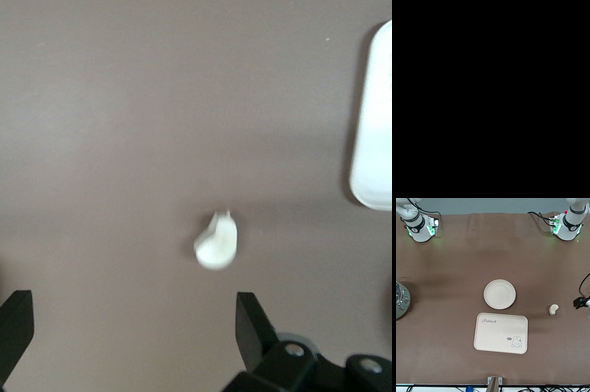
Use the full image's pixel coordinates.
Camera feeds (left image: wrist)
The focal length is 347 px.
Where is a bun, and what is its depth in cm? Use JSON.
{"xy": [216, 242], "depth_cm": 41.9}
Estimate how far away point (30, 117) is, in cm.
44.2
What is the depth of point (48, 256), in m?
0.469
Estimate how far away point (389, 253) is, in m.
0.436
